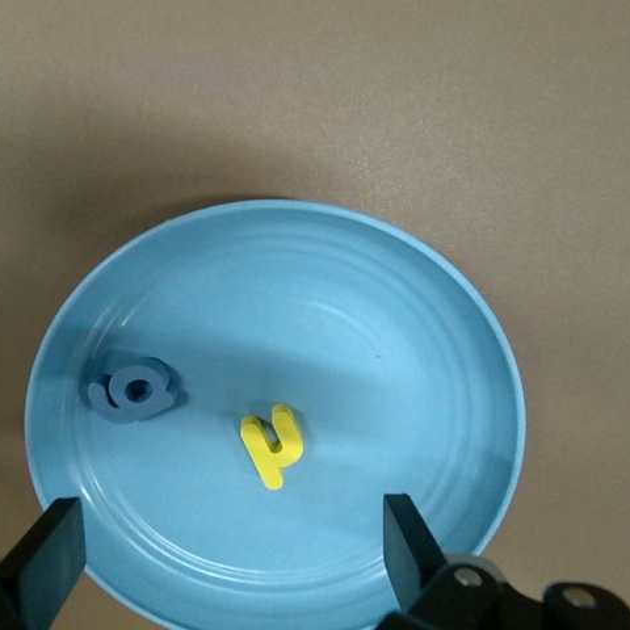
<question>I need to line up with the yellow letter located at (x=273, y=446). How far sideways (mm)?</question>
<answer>Right by 14 mm</answer>
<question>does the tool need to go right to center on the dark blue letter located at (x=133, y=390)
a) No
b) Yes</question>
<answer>a</answer>
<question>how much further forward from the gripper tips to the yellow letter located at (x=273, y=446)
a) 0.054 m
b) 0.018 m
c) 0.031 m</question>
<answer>a</answer>
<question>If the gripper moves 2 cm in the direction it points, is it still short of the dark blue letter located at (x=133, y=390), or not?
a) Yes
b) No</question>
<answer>a</answer>
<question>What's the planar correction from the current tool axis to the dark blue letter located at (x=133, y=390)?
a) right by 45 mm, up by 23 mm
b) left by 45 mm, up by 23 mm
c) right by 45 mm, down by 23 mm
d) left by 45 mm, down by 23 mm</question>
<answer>b</answer>
